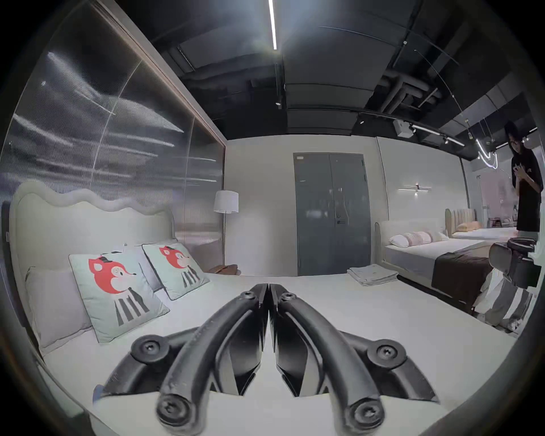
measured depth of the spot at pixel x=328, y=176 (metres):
2.871
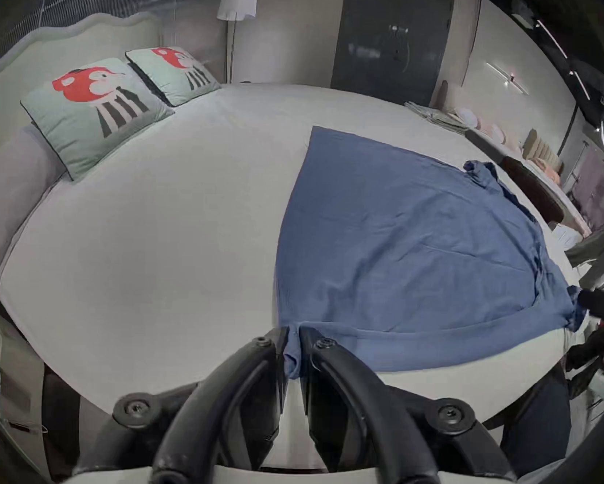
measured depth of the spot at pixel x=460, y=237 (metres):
0.252
